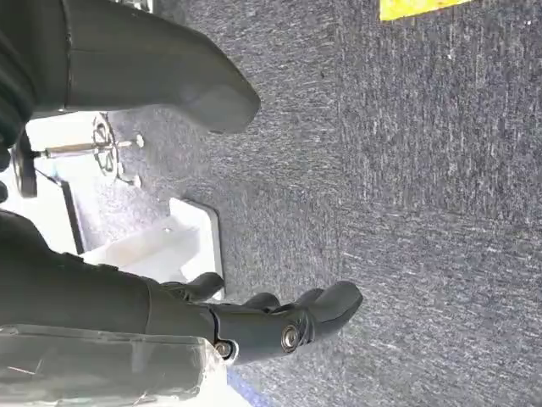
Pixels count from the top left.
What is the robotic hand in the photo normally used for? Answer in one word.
Grasping

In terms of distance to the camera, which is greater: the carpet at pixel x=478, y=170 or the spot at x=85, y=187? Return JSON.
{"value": "spot at x=85, y=187"}

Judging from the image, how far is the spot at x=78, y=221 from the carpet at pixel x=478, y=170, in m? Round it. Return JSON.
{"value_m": 2.1}

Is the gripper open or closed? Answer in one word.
Open

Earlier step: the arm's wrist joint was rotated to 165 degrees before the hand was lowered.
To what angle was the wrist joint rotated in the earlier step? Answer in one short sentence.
The wrist joint was rotated to 165 degrees.

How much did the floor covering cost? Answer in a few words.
Can't tell from the photo.

